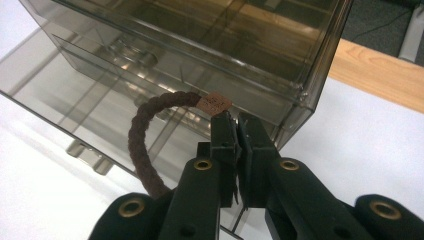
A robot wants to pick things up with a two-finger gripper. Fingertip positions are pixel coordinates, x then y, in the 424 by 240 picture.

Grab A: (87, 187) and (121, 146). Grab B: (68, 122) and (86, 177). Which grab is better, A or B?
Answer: A

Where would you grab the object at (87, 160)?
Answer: [[59, 167], [93, 130]]

